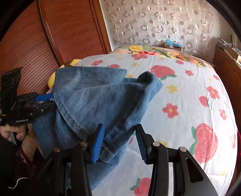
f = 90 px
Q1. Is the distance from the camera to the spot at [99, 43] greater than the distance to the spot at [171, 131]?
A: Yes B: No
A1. A: Yes

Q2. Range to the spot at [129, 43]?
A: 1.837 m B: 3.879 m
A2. A: 1.837 m

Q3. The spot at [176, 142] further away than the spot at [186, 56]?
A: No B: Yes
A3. A: No

